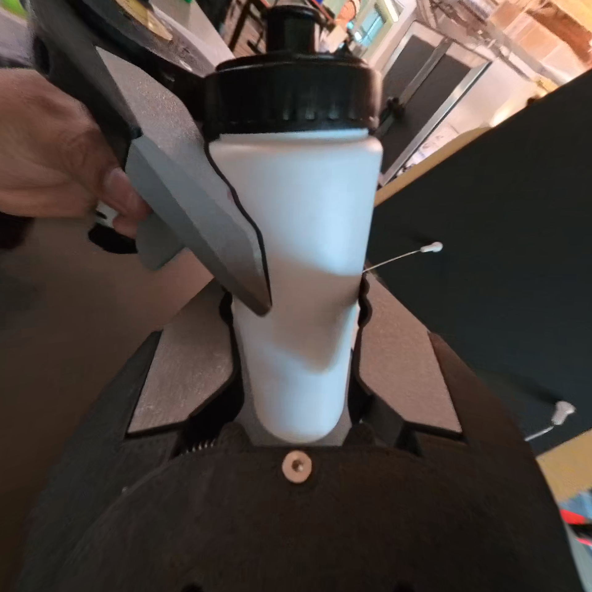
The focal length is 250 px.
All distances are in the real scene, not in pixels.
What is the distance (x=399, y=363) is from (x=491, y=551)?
43mm

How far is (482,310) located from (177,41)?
1.017 ft

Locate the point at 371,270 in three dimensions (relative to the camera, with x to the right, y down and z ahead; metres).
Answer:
(0.084, -0.029, 0.276)

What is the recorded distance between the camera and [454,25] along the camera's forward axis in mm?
4774

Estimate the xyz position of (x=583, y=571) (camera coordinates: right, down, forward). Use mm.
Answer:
(459, 441, 397)

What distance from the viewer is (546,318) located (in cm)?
23.7

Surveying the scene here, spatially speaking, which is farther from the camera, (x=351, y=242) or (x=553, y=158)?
(x=553, y=158)

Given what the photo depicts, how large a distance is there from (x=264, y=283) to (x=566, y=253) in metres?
0.32

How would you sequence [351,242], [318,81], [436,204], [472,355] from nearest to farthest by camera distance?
1. [318,81]
2. [351,242]
3. [472,355]
4. [436,204]

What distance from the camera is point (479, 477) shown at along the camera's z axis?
0.170 ft

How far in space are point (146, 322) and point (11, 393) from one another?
79 millimetres

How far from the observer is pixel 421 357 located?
8.0cm

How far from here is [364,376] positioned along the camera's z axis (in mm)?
73

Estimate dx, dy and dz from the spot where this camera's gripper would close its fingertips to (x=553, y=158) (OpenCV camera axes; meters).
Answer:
(0.264, -0.127, 0.102)

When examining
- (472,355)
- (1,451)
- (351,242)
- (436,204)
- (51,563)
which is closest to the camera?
(51,563)

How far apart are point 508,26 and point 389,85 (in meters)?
5.46

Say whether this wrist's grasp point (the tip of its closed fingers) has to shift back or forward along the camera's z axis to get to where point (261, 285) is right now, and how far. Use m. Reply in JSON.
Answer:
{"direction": "back", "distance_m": 0.071}

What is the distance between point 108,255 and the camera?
209mm

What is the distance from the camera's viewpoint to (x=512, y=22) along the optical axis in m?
3.67

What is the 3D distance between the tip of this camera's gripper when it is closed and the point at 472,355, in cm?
21.2

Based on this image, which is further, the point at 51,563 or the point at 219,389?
the point at 219,389

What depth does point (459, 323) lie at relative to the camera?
0.826 ft

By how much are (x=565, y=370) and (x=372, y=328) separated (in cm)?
26.7

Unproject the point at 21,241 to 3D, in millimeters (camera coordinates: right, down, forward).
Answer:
(-194, -39, 176)

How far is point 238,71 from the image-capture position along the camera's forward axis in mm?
70

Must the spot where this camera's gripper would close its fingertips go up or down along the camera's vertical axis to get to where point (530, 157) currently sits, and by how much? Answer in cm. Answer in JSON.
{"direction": "up", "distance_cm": 13.0}

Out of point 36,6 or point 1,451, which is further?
point 1,451
